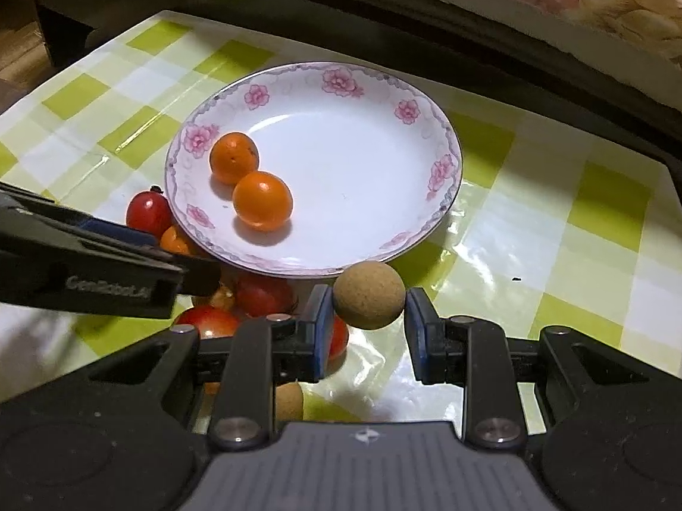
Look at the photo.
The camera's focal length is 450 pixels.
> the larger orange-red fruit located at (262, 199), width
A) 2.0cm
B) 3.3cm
B)
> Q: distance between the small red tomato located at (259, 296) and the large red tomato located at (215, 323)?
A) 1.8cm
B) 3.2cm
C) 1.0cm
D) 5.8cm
B)
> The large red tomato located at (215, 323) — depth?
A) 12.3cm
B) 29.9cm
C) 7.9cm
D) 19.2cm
D)
